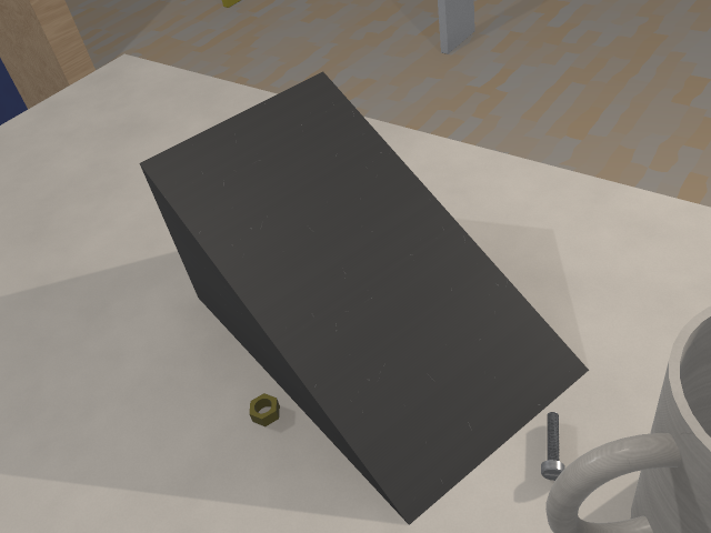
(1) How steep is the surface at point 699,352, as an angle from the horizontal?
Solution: around 90 degrees
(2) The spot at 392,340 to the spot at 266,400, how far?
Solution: around 6.9 cm
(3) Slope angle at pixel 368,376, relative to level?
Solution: around 27 degrees
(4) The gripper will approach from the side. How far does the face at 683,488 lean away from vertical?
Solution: around 0 degrees
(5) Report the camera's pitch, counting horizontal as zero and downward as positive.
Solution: around 42 degrees
